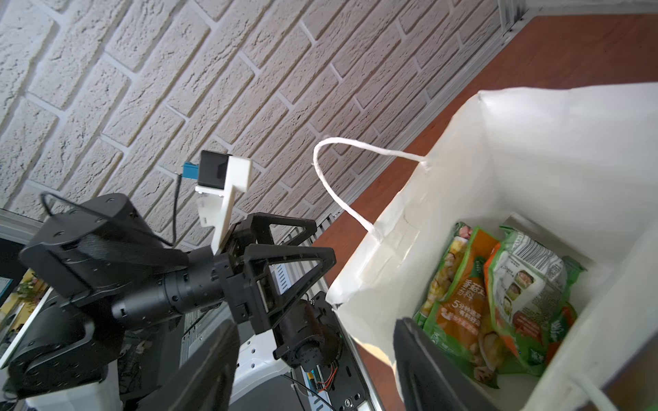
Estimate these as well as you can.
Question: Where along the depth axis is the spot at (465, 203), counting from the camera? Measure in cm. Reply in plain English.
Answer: The camera sees the spot at (465, 203) at a depth of 26 cm.

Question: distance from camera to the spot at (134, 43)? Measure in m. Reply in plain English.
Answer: Measured from the camera, the spot at (134, 43) is 0.37 m away.

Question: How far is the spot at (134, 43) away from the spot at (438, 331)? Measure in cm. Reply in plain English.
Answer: The straight-line distance between the spot at (134, 43) and the spot at (438, 331) is 59 cm.

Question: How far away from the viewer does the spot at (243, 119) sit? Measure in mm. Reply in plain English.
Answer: From where the picture was taken, the spot at (243, 119) is about 488 mm away.

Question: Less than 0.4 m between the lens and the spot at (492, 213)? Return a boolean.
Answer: true

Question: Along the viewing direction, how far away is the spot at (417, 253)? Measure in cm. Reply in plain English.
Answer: The estimated depth of the spot at (417, 253) from the camera is 24 cm.

